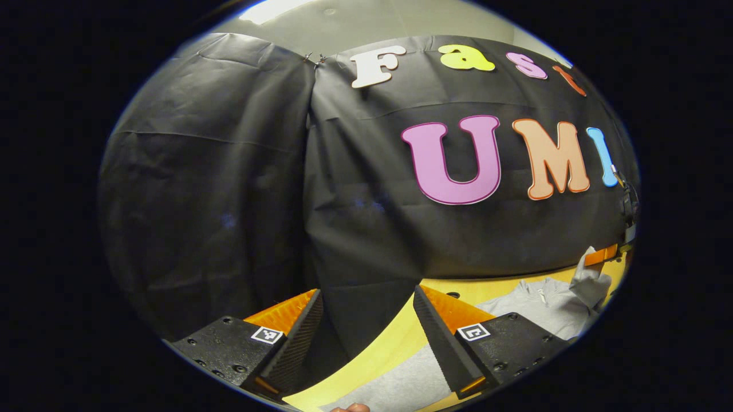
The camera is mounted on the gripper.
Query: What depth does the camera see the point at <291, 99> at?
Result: Looks like 561mm.
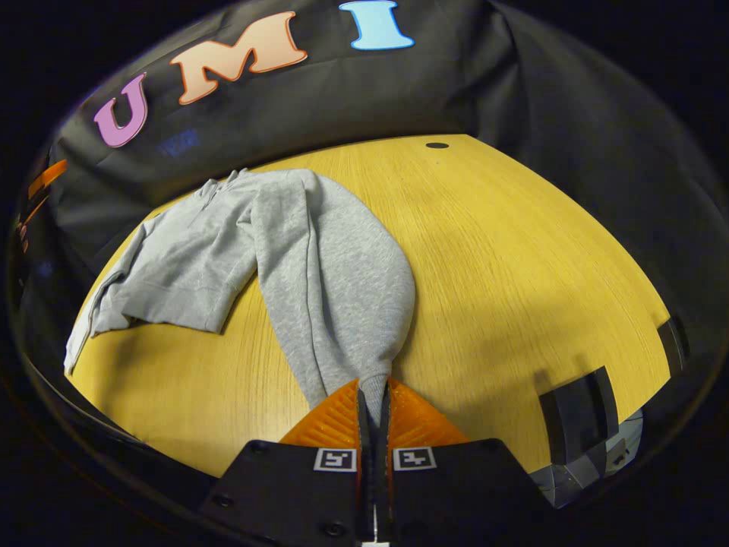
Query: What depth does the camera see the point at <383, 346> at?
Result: Looks like 158mm.
